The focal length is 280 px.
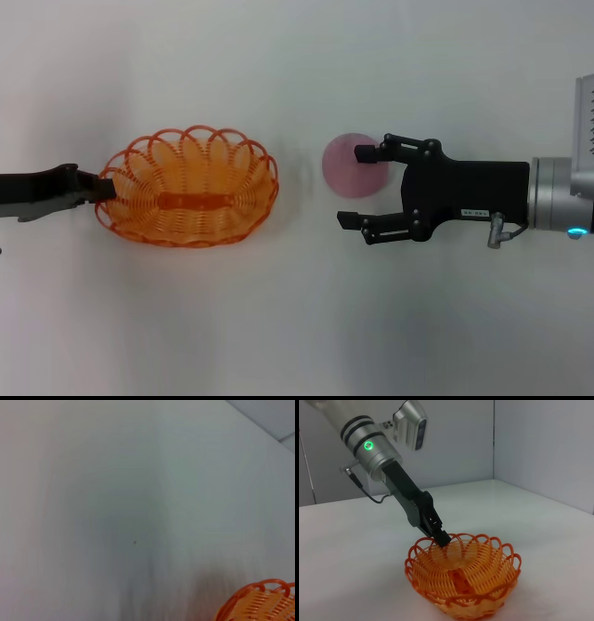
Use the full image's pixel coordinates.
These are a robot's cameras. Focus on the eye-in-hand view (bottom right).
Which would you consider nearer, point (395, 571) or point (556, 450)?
point (395, 571)

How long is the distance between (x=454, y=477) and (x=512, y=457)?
18.3 cm

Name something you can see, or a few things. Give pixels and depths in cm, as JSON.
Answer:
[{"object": "basket", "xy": [465, 575], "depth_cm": 36.2}]

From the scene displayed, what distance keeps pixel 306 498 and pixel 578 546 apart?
41.50 inches

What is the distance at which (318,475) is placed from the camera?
43.82 inches

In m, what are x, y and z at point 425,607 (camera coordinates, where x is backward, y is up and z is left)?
(-0.320, -0.110, 0.027)

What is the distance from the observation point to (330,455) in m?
1.06

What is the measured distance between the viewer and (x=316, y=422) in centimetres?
102.3

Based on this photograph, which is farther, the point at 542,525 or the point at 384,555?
the point at 542,525

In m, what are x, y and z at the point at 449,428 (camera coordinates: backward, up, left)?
(-0.807, 0.239, 0.001)

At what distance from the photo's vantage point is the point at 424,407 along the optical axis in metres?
0.77

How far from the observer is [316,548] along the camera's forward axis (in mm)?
479

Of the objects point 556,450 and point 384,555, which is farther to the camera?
point 556,450

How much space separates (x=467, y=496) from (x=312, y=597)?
1.504 feet

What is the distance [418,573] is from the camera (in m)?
0.34

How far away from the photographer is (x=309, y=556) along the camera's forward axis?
45.0cm

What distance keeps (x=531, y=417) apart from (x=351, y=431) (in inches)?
19.52

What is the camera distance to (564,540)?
46.4 centimetres
